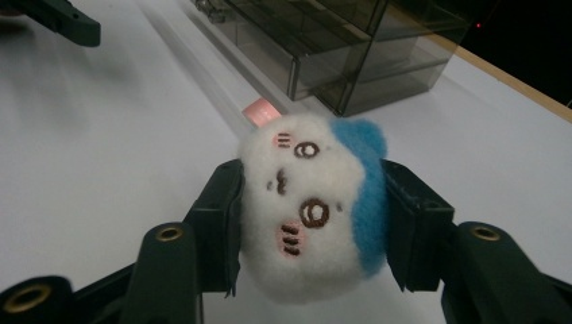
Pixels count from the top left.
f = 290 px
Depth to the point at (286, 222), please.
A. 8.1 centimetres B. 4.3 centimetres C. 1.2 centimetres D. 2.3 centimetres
A
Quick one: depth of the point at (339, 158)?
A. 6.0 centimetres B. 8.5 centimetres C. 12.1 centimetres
B
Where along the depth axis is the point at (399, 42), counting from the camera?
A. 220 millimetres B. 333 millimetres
A
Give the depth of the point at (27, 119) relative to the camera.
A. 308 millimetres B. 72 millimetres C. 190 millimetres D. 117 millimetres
C
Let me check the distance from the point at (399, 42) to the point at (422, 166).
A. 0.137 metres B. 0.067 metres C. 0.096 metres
C
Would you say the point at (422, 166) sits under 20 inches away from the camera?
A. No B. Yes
B
